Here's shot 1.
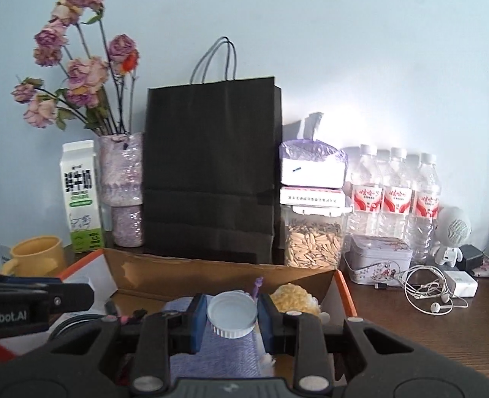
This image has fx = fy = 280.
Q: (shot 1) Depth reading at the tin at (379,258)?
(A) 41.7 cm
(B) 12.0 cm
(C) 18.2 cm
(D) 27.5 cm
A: A
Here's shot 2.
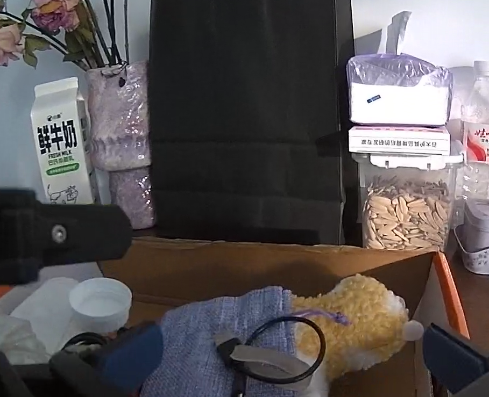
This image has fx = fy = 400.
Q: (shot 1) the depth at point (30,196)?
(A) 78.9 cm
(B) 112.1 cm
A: A
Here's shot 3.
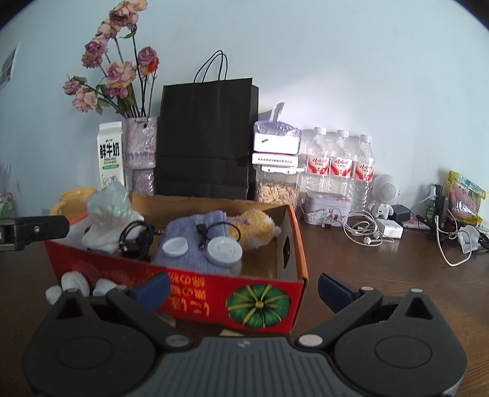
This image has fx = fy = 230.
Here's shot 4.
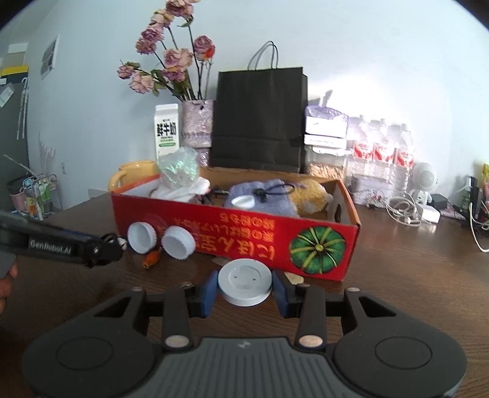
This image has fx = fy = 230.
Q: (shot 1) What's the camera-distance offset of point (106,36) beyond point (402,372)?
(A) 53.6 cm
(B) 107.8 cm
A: A
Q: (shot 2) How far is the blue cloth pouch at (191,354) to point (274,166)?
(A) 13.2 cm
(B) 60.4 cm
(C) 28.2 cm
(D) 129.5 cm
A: C
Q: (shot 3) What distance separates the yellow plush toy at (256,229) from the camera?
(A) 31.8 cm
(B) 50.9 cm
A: A
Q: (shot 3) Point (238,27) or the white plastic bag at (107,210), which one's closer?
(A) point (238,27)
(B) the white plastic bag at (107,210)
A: B
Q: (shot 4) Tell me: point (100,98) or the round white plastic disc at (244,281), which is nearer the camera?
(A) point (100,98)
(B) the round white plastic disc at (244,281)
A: B
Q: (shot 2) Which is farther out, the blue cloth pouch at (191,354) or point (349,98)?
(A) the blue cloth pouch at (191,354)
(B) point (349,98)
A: B
